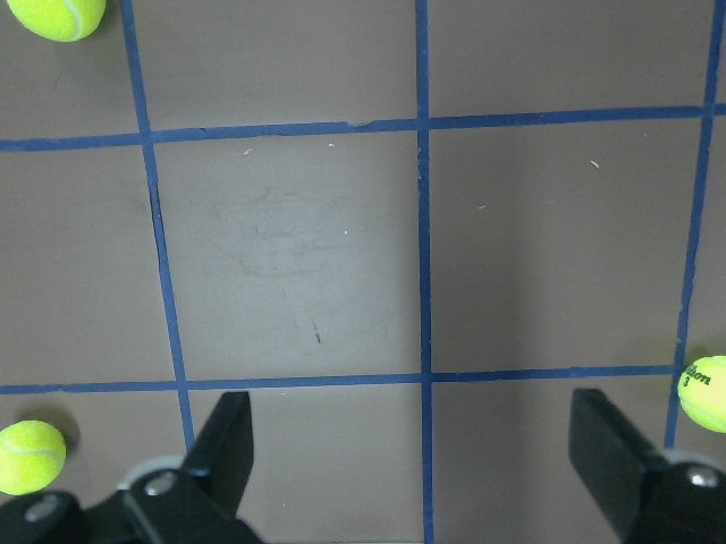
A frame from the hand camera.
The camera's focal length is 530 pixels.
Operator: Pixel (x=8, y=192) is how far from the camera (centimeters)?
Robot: About 47.5 cm
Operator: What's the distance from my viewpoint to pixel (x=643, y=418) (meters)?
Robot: About 0.521 m
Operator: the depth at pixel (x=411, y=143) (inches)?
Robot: About 18.0 in
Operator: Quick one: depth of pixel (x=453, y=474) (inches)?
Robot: About 21.3 in
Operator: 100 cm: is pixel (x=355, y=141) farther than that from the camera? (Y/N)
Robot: N
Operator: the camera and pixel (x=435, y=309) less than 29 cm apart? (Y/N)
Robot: N
